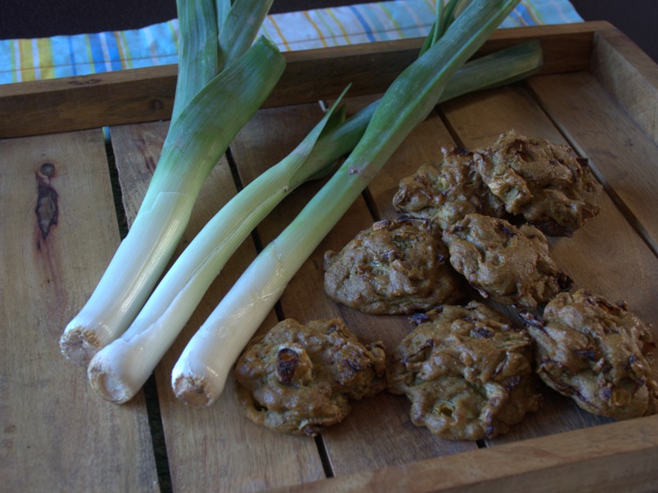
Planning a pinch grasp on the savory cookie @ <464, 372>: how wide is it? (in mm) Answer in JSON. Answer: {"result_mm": 68}
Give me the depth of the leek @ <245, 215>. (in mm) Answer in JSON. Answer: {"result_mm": 713}
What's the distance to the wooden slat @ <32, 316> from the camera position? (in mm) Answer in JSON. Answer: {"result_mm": 687}
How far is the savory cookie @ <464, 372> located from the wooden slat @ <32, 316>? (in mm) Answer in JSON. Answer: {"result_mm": 231}
